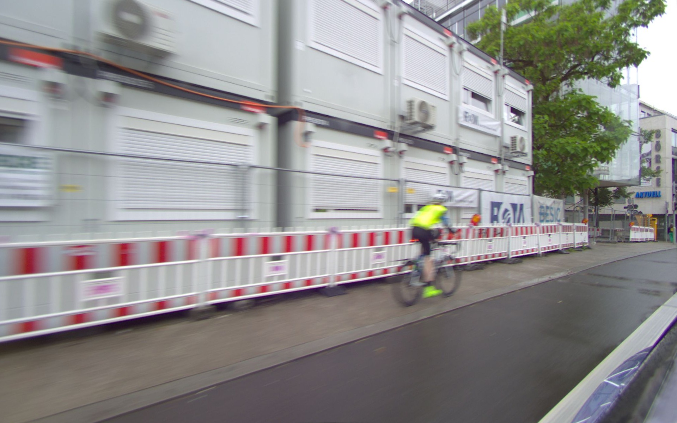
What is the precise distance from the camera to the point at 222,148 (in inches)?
195

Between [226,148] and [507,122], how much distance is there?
9.13 m

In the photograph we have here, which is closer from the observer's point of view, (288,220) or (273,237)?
(273,237)

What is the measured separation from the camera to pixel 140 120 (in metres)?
4.28

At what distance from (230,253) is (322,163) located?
2255 millimetres

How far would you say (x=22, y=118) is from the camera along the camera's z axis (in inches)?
144

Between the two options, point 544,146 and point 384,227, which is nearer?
point 384,227

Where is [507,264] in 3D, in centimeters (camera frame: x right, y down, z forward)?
(471, 149, 949)

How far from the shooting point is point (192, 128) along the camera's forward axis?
4690 mm

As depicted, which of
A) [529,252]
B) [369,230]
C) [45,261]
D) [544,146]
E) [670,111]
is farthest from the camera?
[670,111]

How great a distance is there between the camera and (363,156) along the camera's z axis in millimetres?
6768

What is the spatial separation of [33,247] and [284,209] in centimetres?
332

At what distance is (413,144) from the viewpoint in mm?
7726

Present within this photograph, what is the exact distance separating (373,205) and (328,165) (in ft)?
4.28

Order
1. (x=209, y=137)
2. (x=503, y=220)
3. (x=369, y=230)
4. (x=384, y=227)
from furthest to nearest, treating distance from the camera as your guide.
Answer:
(x=503, y=220)
(x=384, y=227)
(x=369, y=230)
(x=209, y=137)

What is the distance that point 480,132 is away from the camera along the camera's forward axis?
968 cm

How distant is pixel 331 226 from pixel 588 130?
13.4m

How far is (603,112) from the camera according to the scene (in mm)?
13131

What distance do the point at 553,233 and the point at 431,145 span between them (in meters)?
7.39

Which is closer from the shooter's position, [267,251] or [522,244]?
[267,251]

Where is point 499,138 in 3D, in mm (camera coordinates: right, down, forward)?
(4896, -1970, 10352)

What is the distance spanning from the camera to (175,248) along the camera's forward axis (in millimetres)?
4288

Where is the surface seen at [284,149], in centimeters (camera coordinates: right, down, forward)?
(-86, -95, 601)
